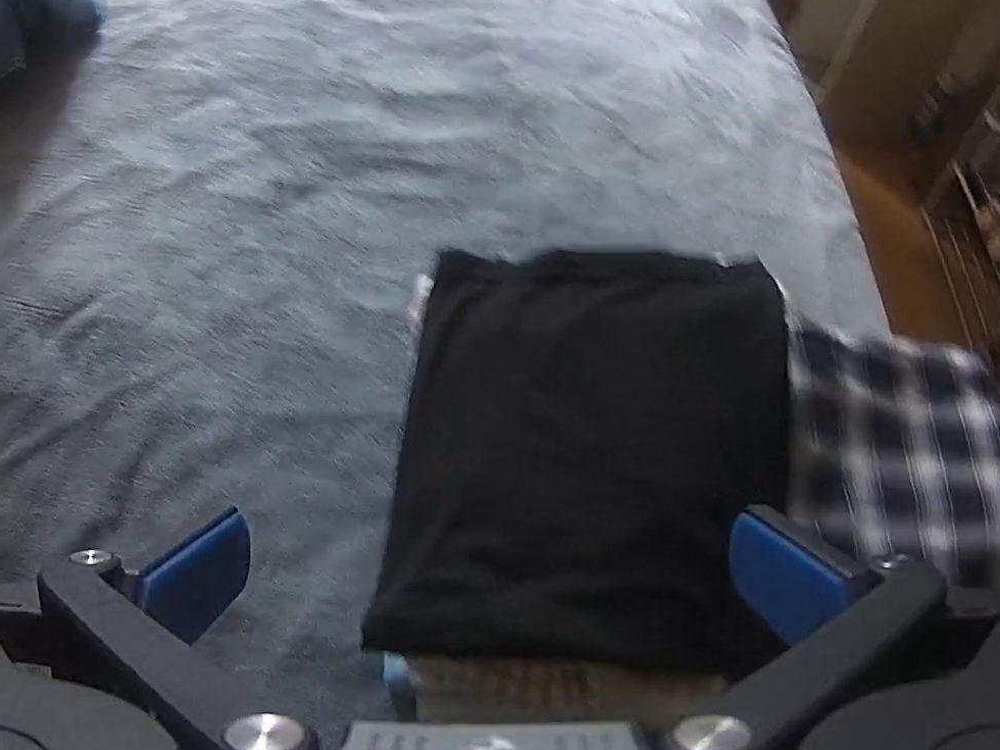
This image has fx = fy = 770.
Could you tell me whether the black garment seen at column 599, row 409 would fit into a gap 30 centimeters wide?
yes
Estimate the distance between the camera and the black garment seen at column 599, row 409. Report lengths in centimetres. Number only.
42.4
distance from camera to the grey fleece bed cover seen at column 106, row 307 (centimetres)? Number only.
59.5
